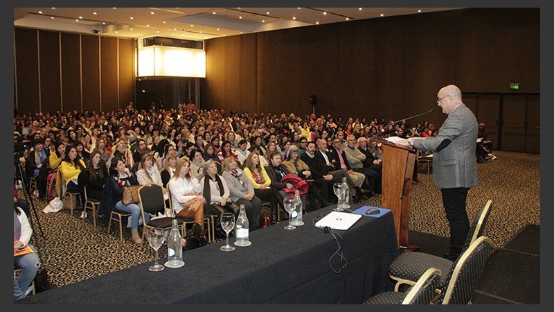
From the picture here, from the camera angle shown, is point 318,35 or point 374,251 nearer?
point 374,251

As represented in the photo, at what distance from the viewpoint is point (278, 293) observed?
9.23 ft

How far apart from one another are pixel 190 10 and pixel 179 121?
155 inches

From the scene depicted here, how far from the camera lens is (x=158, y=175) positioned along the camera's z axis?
6809mm

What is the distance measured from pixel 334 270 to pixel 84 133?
30.5 ft

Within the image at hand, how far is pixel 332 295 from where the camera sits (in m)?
3.25

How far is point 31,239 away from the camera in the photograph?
233 inches

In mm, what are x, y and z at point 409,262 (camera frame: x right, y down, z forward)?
(1000, 802, 3680)

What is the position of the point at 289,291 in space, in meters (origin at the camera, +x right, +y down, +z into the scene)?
(0.08, 0.80, 2.90)

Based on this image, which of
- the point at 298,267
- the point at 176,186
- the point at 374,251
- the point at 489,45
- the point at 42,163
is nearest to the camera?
the point at 298,267

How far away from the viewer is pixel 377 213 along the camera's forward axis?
398cm

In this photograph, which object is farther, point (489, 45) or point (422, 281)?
point (489, 45)

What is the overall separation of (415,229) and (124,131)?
846 centimetres

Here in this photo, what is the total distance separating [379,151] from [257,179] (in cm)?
358

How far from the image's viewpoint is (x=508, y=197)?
337 inches

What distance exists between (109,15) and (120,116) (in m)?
3.76

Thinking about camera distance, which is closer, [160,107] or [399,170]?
[399,170]

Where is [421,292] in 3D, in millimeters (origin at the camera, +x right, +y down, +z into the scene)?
(649, 614, 2191)

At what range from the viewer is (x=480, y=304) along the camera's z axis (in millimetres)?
3965

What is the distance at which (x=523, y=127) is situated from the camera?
51.4 feet

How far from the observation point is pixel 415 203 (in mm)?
8133

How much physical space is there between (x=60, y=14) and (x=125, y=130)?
27.5 feet

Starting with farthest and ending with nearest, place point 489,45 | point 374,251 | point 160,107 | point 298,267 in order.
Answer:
point 160,107, point 489,45, point 374,251, point 298,267
